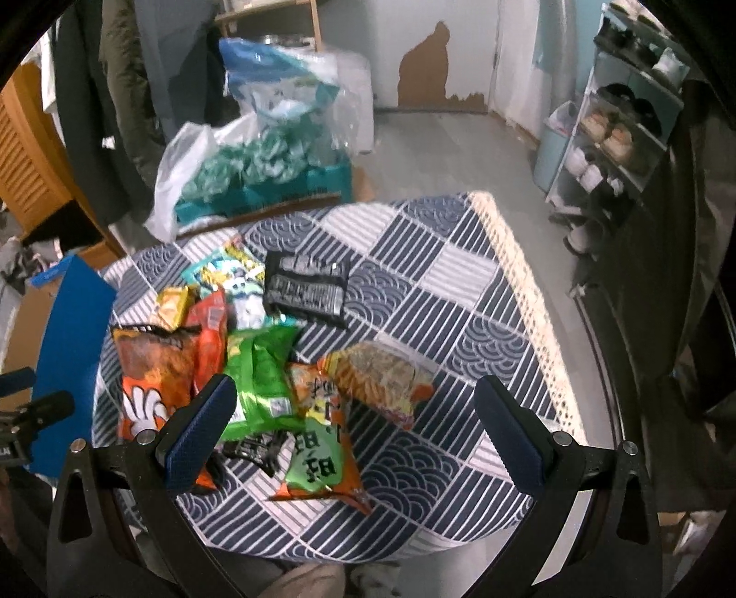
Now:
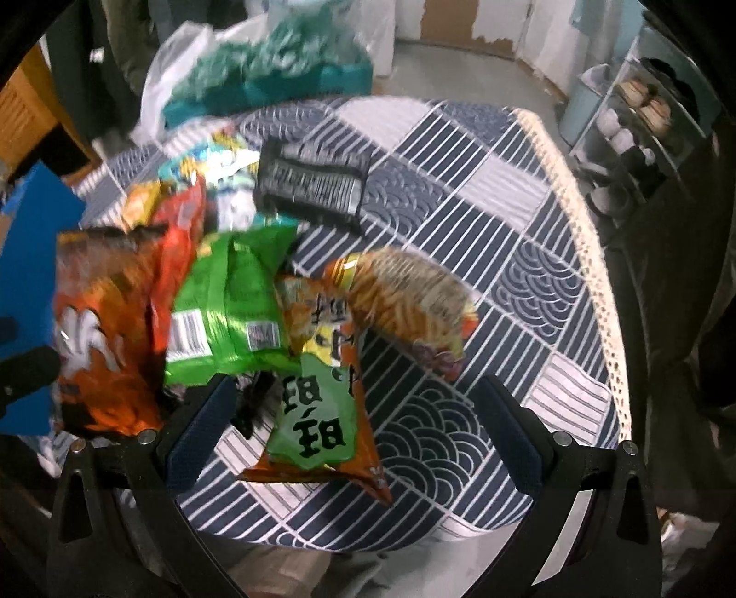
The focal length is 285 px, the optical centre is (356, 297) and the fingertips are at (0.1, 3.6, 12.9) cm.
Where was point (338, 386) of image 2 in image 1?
[330, 437]
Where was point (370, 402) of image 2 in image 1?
[357, 450]
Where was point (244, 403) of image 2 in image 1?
[267, 453]
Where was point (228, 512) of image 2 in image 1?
[254, 533]
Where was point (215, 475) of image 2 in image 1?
[246, 506]
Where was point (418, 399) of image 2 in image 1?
[393, 446]
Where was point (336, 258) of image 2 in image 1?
[326, 350]
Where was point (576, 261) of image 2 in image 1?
[520, 325]
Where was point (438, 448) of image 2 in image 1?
[410, 480]
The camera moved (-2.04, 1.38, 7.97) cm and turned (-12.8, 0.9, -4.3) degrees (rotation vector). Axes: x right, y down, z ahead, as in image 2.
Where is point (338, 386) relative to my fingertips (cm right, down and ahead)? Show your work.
In image 1: (330, 437)
Lens distortion: too large to triangulate
Depth by eye ≈ 13.3 cm
Right of the camera ≈ -0.8 cm
Down from the camera ≈ 4.3 cm
Offset = (right, down, depth) − fingertips = (-0.8, 4.3, 13.3) − (0.1, 3.6, 12.9) = (-0.9, 0.7, 0.4) cm
If I closed now, would that point be between the fingertips? yes
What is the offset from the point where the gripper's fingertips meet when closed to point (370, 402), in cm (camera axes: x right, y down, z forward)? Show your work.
In image 1: (357, 450)
Lens distortion: too large to triangulate
Depth by eye ≈ 18.3 cm
Right of the camera ≈ 0.9 cm
Down from the camera ≈ 7.0 cm
Offset = (right, down, depth) − fingertips = (0.9, 7.0, 18.3) − (0.1, 3.6, 12.9) = (0.8, 3.4, 5.4) cm
If I closed now, would that point be between the fingertips? no
